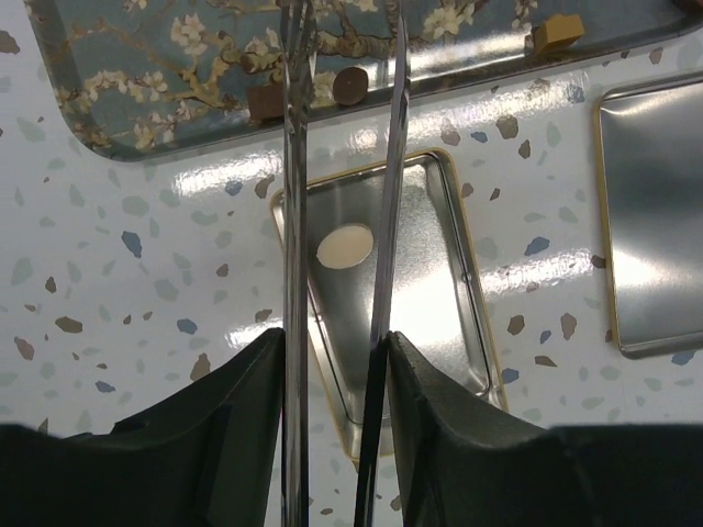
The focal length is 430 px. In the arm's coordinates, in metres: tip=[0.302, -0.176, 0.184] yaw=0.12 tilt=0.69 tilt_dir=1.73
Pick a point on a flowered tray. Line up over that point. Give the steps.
Flowered tray: at (152, 76)
Spot straight below the gripper: (353, 266)
Gap right in the image ≈ -0.137 m
Gap up in the image ≈ 0.131 m
Image right, in the arm's axes = (cos(yaw), sin(yaw)) = (cos(0.12), sin(0.12)) = (0.993, 0.120)
Image up, in the arm's axes = (-sin(yaw), cos(yaw)) = (-0.120, 0.993)
Move = gap right × image right + gap up × image up = -0.137 × (0.993, 0.120) + 0.131 × (-0.120, 0.993) = (-0.152, 0.114) m
New position = tip + move = (0.302, -0.176) + (-0.152, 0.114) = (0.150, -0.062) m
Distance to move = √((-0.152)² + 0.114²) = 0.190 m
Lined up already (within 0.02 m)? 0.190 ≥ 0.02, so no
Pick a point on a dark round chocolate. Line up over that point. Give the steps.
Dark round chocolate: at (349, 88)
Spot straight below the gripper: (353, 266)
Gap right in the image ≈ -0.001 m
Gap up in the image ≈ 0.119 m
Image right, in the arm's axes = (cos(yaw), sin(yaw)) = (cos(0.12), sin(0.12)) = (0.993, 0.120)
Image up, in the arm's axes = (-sin(yaw), cos(yaw)) = (-0.120, 0.993)
Move = gap right × image right + gap up × image up = -0.001 × (0.993, 0.120) + 0.119 × (-0.120, 0.993) = (-0.015, 0.118) m
New position = tip + move = (0.302, -0.176) + (-0.015, 0.118) = (0.287, -0.058) m
Distance to move = √((-0.015)² + 0.118²) = 0.119 m
Lined up already (within 0.02 m)? 0.119 ≥ 0.02, so no
